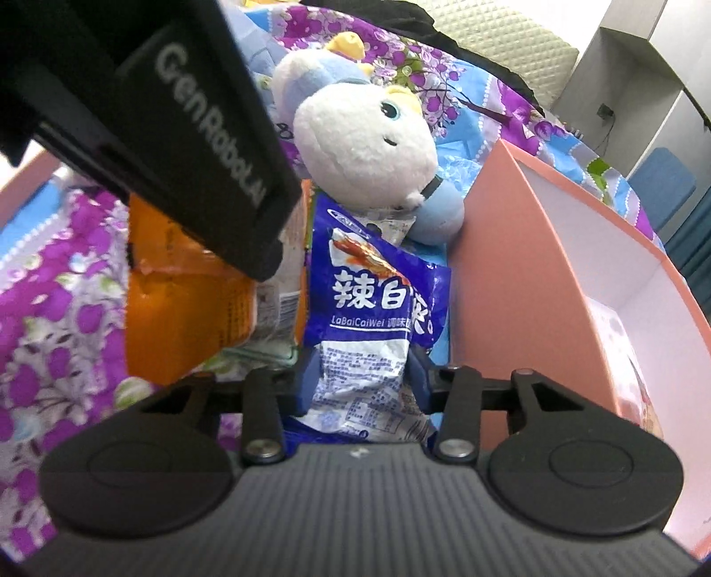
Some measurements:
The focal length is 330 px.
Find the depth of the spot at (138, 501). Give it in cm. A rough figure will do. Reply in plain English.
Answer:
The spot at (138, 501) sits about 3 centimetres away.
Camera distance of the spot at (593, 76) (cm)? A rough figure will do. Reply in plain English.
Answer:
The spot at (593, 76) sits about 131 centimetres away.
How far apart, point to point, are the spot at (593, 76) and the spot at (315, 426) (cm)? A rough figure will do. Reply in plain English.
Answer:
221 centimetres
Depth of the spot at (315, 426) from the viewer (cm)? A rough figure will do. Reply in plain English.
Answer:
Close to 13 centimetres.
